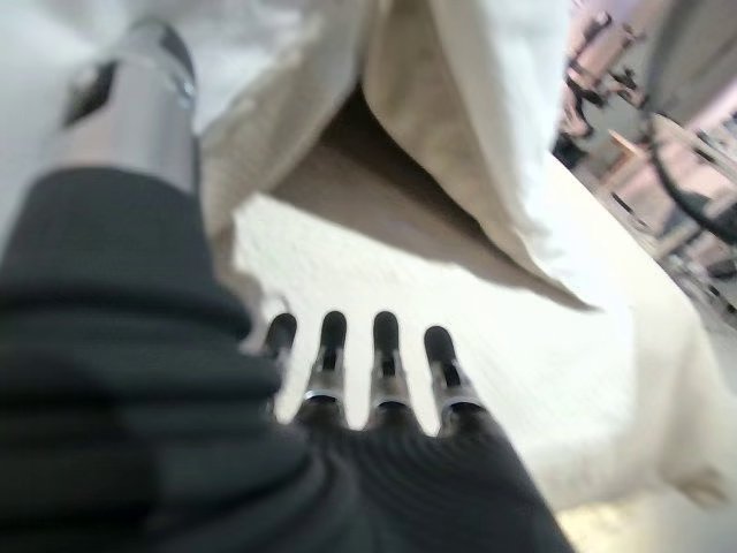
Operator: Check if pixel (x=251, y=257) is closer to camera than pixel (x=384, y=262).
Robot: yes
Operator: whether pixel (x=389, y=226) is farther from the viewer than pixel (x=339, y=271)
Robot: yes
Operator: Camera distance of pixel (x=370, y=285) (millimetres)? No need to be exact. Don't use digits.
Robot: two hundred seventy-four millimetres
Operator: Under 170 millimetres from the camera, pixel (x=359, y=275)?
Robot: no
Operator: Could you estimate how far pixel (x=333, y=225) is from the camera (millimetres)? No need to be exact. Don't use digits.
Robot: two hundred eighty-three millimetres
